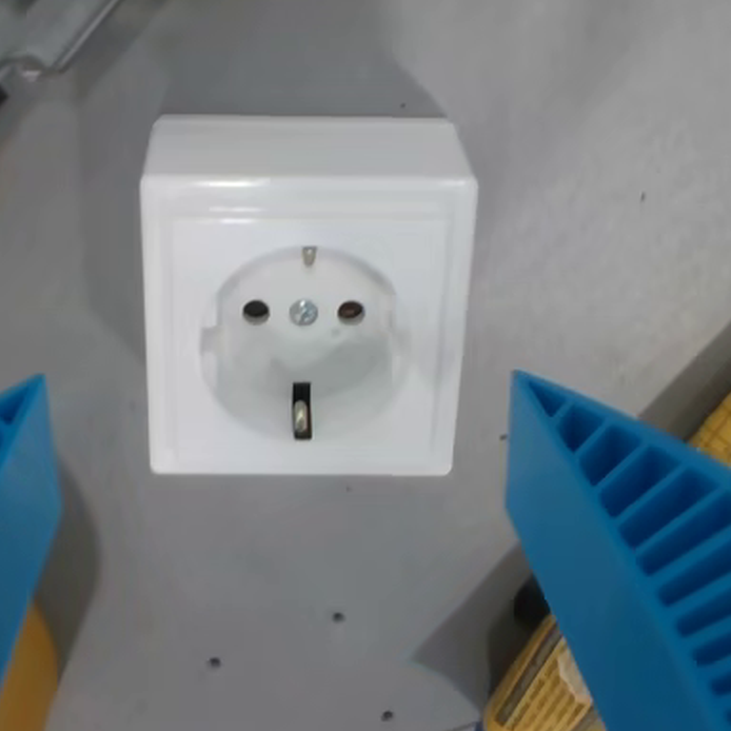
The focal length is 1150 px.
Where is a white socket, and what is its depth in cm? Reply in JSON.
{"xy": [311, 242], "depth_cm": 20.8}
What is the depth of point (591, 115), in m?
0.248
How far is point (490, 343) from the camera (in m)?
0.271
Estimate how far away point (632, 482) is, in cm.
12.4
